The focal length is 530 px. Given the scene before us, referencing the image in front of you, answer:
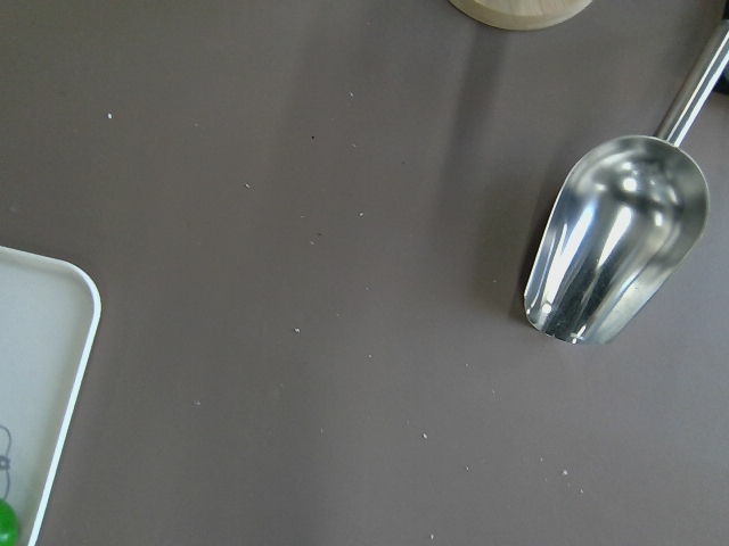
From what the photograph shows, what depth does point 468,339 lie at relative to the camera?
380mm

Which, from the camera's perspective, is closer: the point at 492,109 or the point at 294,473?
the point at 294,473

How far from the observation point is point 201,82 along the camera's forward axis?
0.39 meters

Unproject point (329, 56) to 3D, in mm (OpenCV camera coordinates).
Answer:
(-27, -162, 397)

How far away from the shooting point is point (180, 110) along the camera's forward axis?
0.39 metres

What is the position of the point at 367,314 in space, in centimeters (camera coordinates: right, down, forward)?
(0.1, 3.1, 38.0)

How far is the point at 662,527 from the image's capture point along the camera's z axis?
372 millimetres

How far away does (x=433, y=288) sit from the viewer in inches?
15.08

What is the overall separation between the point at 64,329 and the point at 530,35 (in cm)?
40.6

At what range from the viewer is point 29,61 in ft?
1.28

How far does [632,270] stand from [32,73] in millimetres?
455

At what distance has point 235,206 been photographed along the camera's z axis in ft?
1.26

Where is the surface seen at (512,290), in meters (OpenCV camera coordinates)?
(0.107, 0.014, 0.385)

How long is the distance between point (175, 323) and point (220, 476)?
11.1 centimetres

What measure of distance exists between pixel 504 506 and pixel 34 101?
449mm

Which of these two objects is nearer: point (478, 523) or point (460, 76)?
point (478, 523)

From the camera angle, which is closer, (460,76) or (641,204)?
(641,204)

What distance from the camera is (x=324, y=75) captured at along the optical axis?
396 mm

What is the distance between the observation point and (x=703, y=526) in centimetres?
37.3

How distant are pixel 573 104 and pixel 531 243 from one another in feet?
0.37

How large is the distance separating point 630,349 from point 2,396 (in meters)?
0.45
